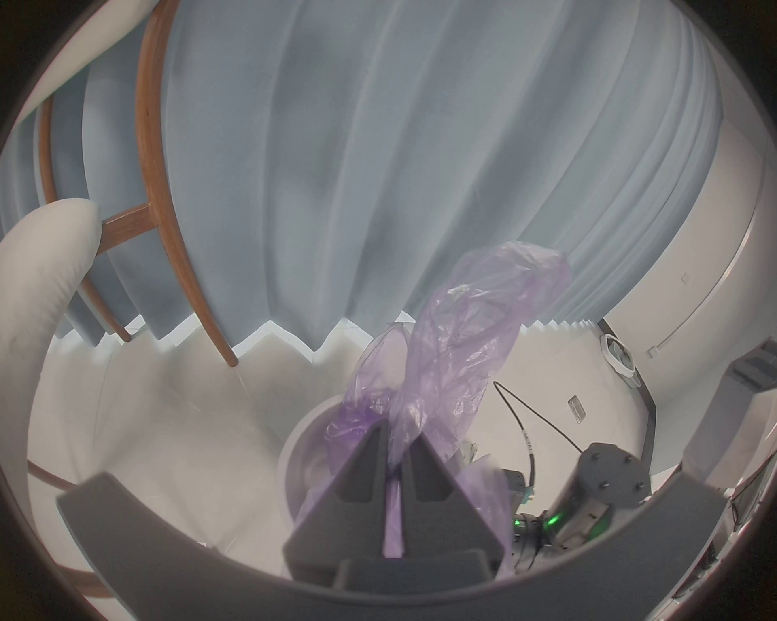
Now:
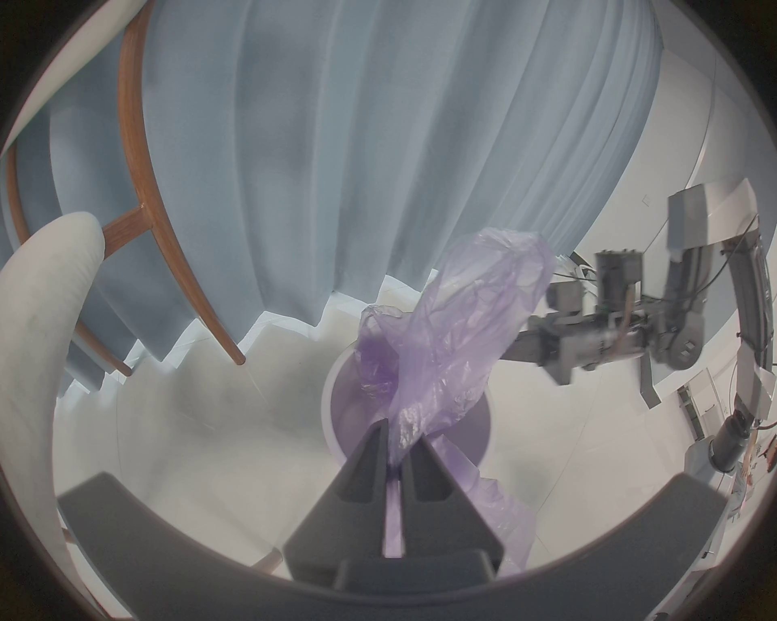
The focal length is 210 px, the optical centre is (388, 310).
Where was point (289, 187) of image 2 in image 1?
[310, 209]
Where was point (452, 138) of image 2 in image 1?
[503, 185]
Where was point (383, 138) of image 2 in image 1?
[425, 173]
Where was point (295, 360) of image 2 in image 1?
[286, 378]
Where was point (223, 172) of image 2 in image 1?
[244, 178]
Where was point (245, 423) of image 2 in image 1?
[220, 427]
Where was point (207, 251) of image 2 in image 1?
[215, 255]
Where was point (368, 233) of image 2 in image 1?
[389, 271]
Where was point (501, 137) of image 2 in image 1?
[555, 192]
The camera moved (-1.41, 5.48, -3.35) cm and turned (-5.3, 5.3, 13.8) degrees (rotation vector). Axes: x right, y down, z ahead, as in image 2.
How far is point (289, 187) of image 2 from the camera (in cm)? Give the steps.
Same point in image 1: (310, 209)
Lens distortion: too large to triangulate
Depth ≈ 26.2 cm
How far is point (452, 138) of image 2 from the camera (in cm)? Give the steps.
Same point in image 1: (503, 185)
Lens distortion: too large to triangulate
Depth ≈ 36.2 cm
